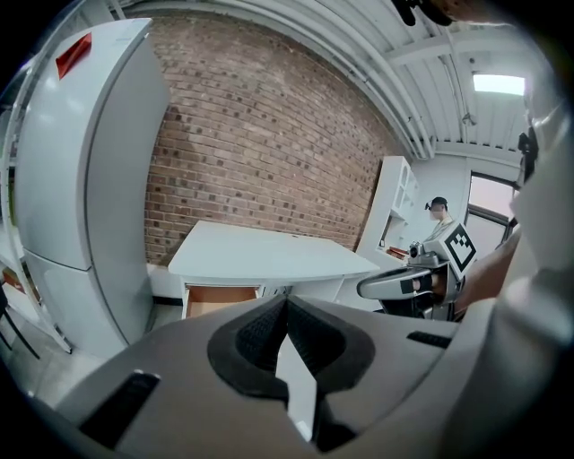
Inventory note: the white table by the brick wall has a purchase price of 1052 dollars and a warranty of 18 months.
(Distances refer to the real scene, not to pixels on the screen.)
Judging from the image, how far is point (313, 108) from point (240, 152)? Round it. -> 78 cm
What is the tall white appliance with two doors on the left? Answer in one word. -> Fridge
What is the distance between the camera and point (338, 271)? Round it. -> 68 cm
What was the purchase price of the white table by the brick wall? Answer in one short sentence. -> The white table's purchase price was 1052 dollars.
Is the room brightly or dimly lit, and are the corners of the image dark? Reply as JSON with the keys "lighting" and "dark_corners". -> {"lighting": "bright", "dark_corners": true}
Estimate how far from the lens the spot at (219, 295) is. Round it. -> 53 cm
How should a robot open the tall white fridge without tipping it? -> Pull the door gently and steadily.
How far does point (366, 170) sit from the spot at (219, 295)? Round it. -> 187 cm
